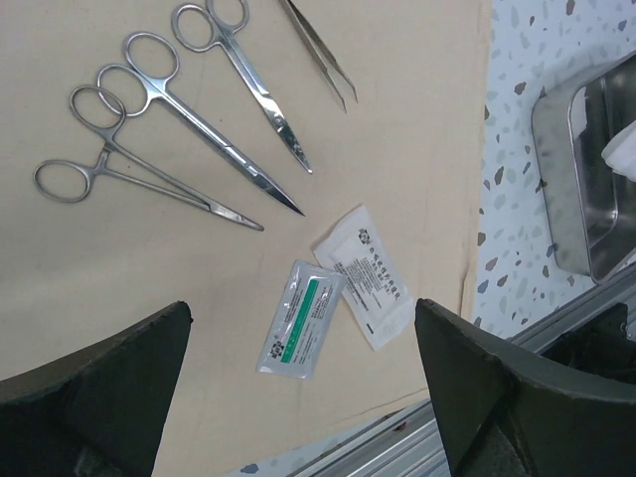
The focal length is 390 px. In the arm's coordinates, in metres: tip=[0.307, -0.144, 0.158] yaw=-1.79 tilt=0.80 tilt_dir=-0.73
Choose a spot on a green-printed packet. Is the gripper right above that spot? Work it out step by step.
Green-printed packet: at (312, 292)
Where the gripper would land: (218, 246)
Offset right in the picture ≈ 0.072 m
Offset up in the picture ≈ -0.044 m
Picture right, in the arm's axes = (cos(yaw), sin(yaw)) = (cos(-1.79), sin(-1.79)) = (-0.217, -0.976)
Picture up, in the arm's axes = (-sin(yaw), cos(yaw)) = (0.976, -0.217)
Move = offset right × picture right + offset up × picture up = 0.072 × (-0.217, -0.976) + (-0.044) × (0.976, -0.217) = (-0.059, -0.061) m
Goal = tip + move = (0.307, -0.144) + (-0.059, -0.061) = (0.248, -0.205) m
Distance to move = √((-0.059)² + (-0.061)²) = 0.085 m
Lined up (within 0.02 m)? 0.085 ≥ 0.02, so no
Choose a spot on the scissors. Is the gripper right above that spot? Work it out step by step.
Scissors: at (195, 198)
Where the gripper would land: (218, 246)
Offset right in the picture ≈ -0.015 m
Offset up in the picture ≈ 0.034 m
Picture right, in the arm's axes = (cos(yaw), sin(yaw)) = (cos(-1.79), sin(-1.79)) = (-0.217, -0.976)
Picture up, in the arm's axes = (-sin(yaw), cos(yaw)) = (0.976, -0.217)
Move = offset right × picture right + offset up × picture up = -0.015 × (-0.217, -0.976) + 0.034 × (0.976, -0.217) = (0.036, 0.007) m
Goal = tip + move = (0.307, -0.144) + (0.036, 0.007) = (0.343, -0.137) m
Distance to move = √(0.036² + 0.007²) = 0.037 m
Lined up (within 0.02 m)? 0.037 ≥ 0.02, so no
